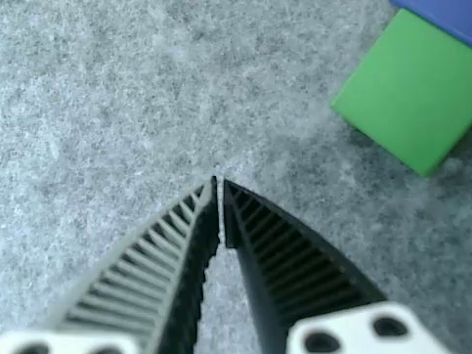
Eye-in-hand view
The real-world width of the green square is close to 3.5 cm.
